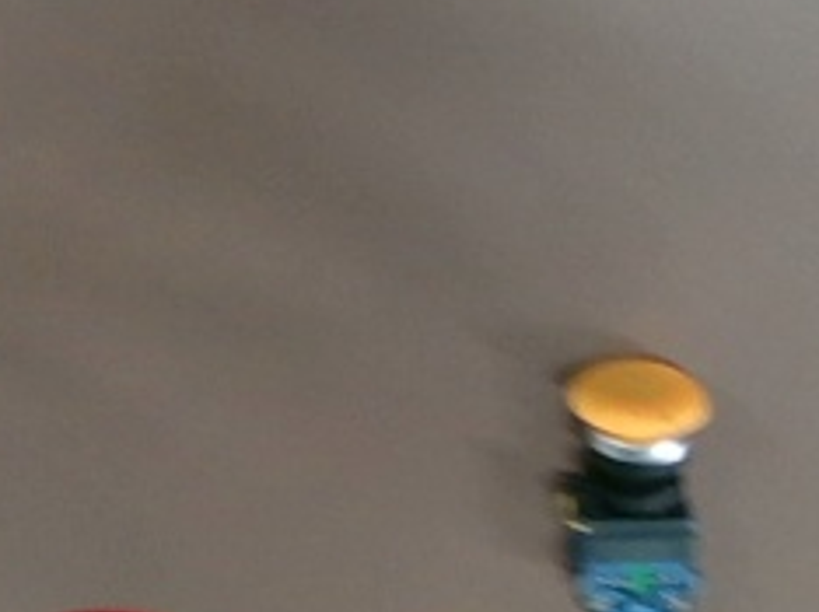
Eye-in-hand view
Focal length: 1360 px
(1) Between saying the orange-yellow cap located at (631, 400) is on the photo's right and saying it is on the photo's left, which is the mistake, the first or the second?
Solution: the second
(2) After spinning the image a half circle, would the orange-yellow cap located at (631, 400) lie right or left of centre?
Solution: left
